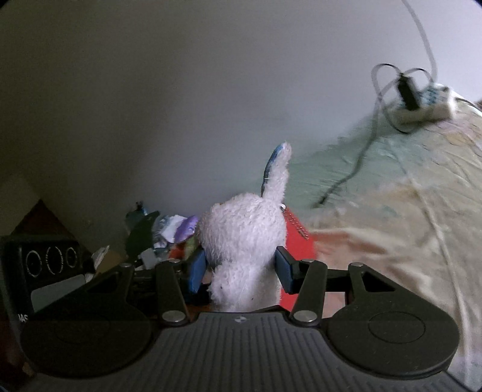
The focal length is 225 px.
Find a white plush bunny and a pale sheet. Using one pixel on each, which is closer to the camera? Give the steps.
White plush bunny: at (244, 229), depth ≈ 12.1 cm
Pale sheet: at (391, 211), depth ≈ 29.6 cm
Comparison: 12.1 < 29.6
Closer: white plush bunny
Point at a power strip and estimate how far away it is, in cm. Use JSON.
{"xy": [424, 104], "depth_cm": 32.4}
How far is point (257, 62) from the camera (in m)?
0.533
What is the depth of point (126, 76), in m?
0.650
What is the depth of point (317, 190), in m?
0.495
